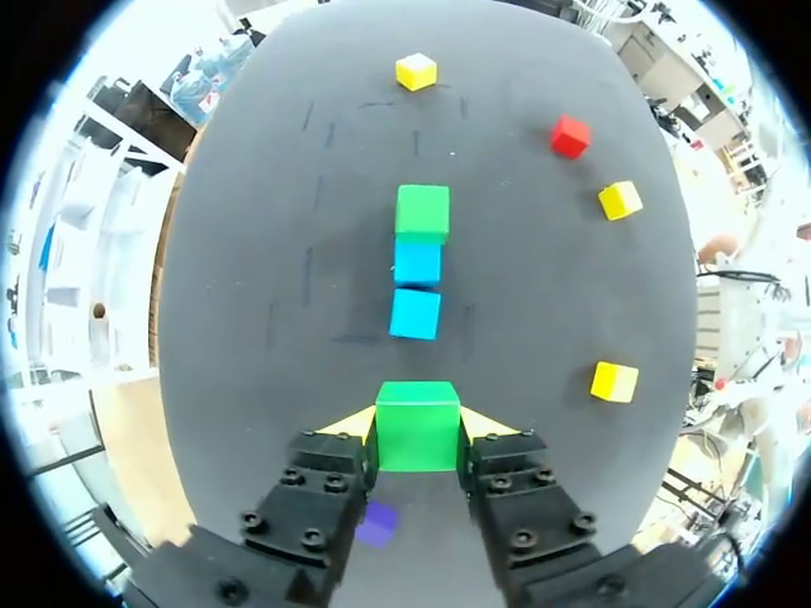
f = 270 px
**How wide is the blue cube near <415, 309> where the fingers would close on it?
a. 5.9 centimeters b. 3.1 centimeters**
b

